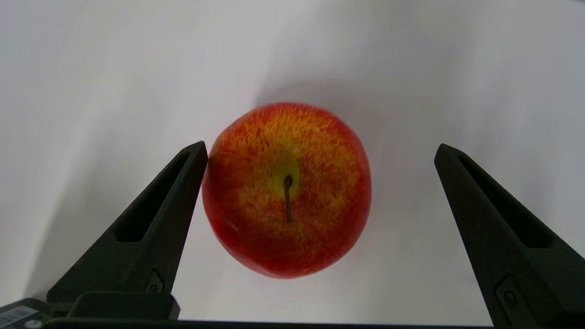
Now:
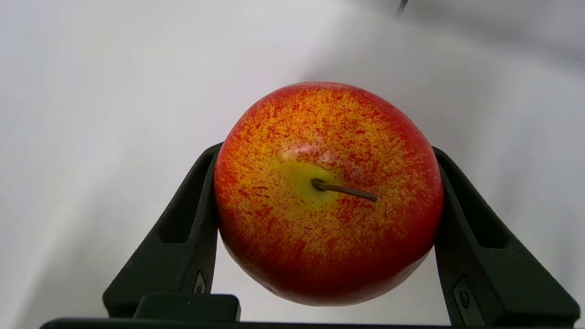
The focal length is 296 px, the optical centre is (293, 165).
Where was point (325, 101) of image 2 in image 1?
moved
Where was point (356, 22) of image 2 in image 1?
out of view
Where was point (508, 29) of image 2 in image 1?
out of view
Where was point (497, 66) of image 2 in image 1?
out of view
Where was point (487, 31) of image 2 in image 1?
out of view
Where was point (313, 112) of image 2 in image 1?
moved
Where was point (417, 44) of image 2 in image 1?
out of view
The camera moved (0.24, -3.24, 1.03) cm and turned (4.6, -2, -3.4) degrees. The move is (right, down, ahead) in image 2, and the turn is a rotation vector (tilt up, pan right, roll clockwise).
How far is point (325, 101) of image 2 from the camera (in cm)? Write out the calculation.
Match in image 1: it moved, so can't triangulate
Depth ≈ 9.8 cm
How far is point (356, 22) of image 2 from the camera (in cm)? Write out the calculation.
Match in image 1: out of view, so can't triangulate
Depth ≈ 25.1 cm
